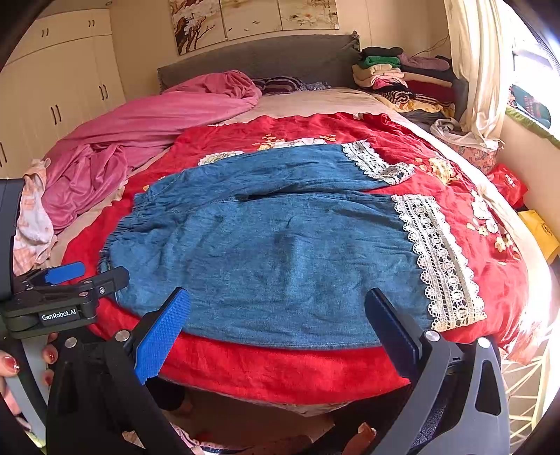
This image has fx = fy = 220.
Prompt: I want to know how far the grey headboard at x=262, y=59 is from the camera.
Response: 160.3 centimetres

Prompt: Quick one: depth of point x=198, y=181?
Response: 37.9 centimetres

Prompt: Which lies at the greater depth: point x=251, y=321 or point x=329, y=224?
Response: Point x=329, y=224

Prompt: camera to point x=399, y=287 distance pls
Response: 18.5 centimetres

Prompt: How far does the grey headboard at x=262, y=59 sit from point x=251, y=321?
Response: 225.4 centimetres

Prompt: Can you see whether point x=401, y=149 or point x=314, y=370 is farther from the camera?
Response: Point x=401, y=149

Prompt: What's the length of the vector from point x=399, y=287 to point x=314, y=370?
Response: 11.5 centimetres

